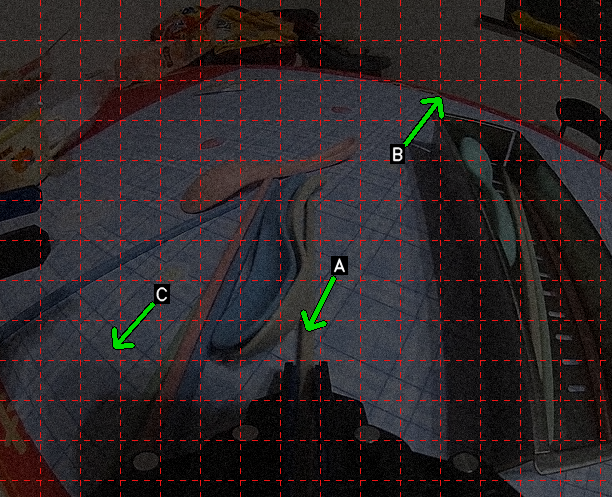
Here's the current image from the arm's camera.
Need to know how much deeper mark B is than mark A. 29.1 cm
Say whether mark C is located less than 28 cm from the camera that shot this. yes
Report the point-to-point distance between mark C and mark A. 10.0 cm
